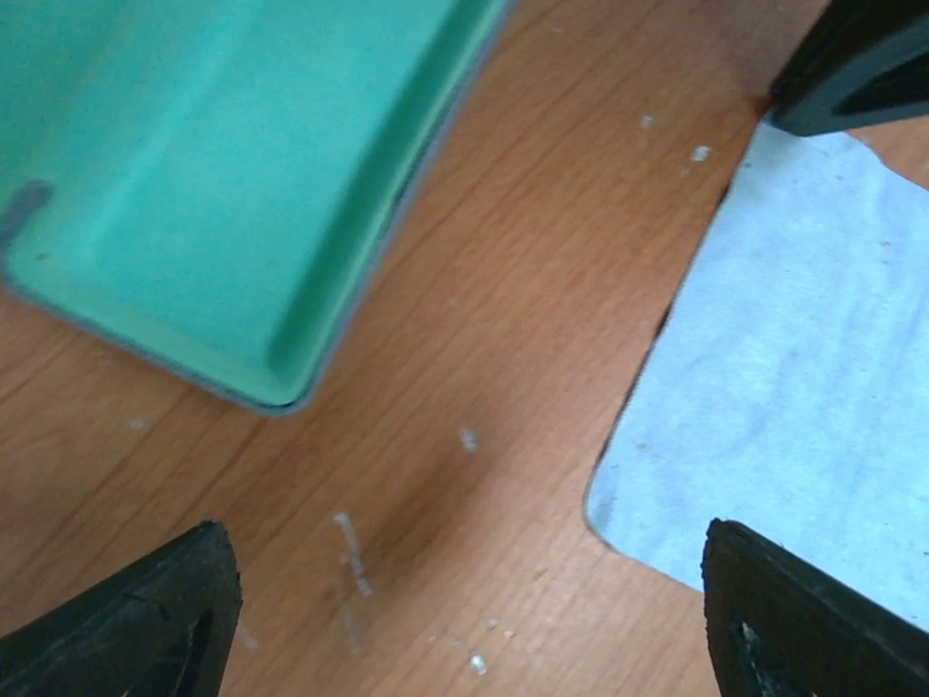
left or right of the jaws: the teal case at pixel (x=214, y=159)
Left
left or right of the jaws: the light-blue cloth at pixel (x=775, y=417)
Right
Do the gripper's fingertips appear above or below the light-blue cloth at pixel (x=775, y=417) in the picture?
Below
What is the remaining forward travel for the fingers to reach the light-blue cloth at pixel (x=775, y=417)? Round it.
Approximately 7 centimeters
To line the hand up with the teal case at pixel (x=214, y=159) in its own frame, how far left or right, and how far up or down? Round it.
Left by 6 centimeters; up by 6 centimeters
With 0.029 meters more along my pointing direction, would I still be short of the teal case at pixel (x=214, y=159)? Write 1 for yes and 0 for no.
1
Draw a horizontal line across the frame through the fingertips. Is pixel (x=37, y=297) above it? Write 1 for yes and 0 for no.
1
